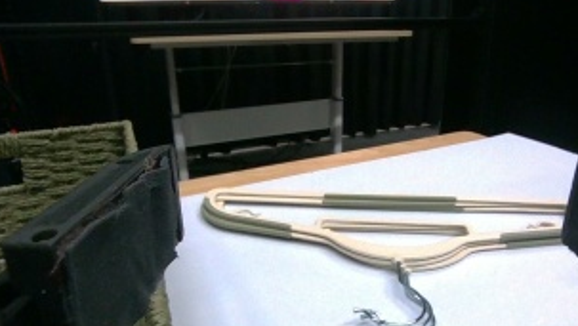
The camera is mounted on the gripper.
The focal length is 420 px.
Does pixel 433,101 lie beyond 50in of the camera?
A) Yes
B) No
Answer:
A) Yes
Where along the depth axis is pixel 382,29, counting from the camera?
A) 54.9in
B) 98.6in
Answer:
A) 54.9in
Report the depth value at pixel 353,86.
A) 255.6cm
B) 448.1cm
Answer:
A) 255.6cm
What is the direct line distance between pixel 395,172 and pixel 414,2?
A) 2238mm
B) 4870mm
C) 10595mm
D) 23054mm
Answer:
A) 2238mm
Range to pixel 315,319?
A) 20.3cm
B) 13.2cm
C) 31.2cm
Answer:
C) 31.2cm
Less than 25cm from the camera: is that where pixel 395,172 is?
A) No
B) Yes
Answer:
A) No
